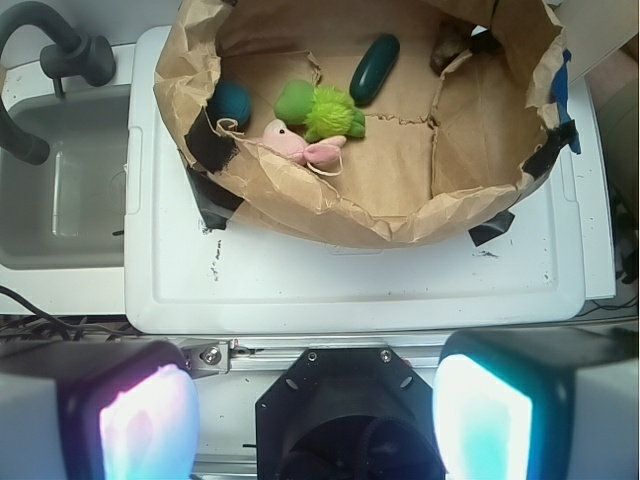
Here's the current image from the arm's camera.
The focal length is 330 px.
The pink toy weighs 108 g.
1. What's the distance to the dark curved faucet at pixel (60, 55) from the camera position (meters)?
0.280
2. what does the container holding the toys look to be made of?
Brown paper
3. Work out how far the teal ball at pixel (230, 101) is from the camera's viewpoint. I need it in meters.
0.265
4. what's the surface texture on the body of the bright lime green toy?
Fuzzy and shaggy
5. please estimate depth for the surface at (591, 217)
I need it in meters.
0.284
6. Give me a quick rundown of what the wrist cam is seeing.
An open brown paper bag with a few small toys and a dark green oblong object inside sits on a white lid or tray. A grey sink with a dark faucet is on the left. Two glowing gripper fingers show at the bottom of the frame.
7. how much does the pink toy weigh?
The pink toy weighs 108 g.
